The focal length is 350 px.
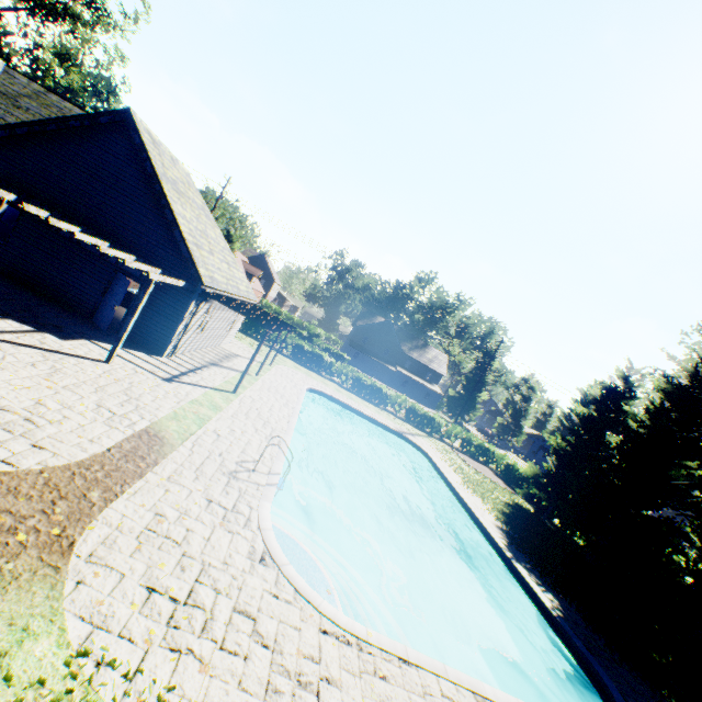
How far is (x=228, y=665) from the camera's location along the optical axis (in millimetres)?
4570

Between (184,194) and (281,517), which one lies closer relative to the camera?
(281,517)

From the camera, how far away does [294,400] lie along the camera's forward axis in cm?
1889

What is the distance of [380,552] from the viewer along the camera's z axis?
13.8 m

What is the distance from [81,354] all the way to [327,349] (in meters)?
40.0

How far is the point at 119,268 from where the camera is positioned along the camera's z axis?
13.9m

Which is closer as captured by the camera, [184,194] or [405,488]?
[184,194]

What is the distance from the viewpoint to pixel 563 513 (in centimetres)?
2016

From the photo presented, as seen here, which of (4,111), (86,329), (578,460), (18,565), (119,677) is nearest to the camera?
(119,677)

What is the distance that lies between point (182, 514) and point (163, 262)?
10774 millimetres

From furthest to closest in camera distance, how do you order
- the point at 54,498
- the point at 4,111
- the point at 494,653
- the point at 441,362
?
the point at 441,362 > the point at 4,111 > the point at 494,653 > the point at 54,498

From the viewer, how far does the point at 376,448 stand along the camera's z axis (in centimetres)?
2658

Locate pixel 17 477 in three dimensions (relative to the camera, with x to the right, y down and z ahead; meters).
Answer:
(-5.25, 1.99, 5.52)

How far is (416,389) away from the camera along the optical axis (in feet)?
218

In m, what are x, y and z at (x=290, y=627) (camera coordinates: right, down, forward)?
(-0.97, 4.40, 5.58)

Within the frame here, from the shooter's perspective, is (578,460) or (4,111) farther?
(578,460)

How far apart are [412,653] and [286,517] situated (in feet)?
20.4

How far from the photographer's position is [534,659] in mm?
10938

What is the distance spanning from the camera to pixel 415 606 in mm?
11586

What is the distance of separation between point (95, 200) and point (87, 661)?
49.9 ft

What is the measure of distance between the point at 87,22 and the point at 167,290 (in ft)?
92.9

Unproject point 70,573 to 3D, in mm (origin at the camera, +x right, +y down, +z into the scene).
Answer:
(-3674, 2912, 4602)

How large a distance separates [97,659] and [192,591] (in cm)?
146
